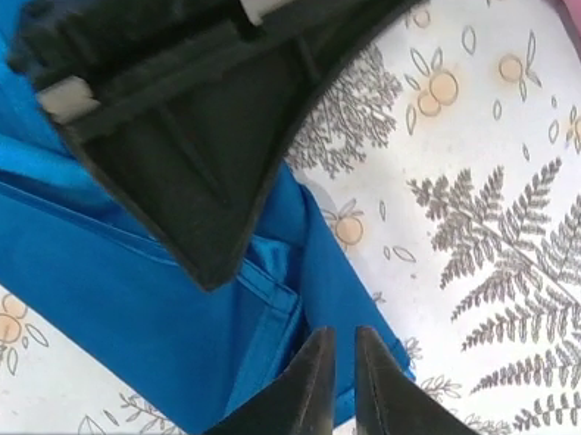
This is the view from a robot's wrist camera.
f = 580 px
the spot at pixel (446,346) camera depth (mm) = 210
the spot at pixel (164,65) camera depth (mm) = 134
the spot at pixel (486,8) camera depth (mm) = 197
the spot at pixel (469,91) camera depth (mm) = 200
the spot at pixel (297,359) camera depth (mm) = 116
the spot at pixel (218,300) camera depth (mm) = 204
the spot at pixel (218,300) / the spot at pixel (486,8) distance (mm) = 136
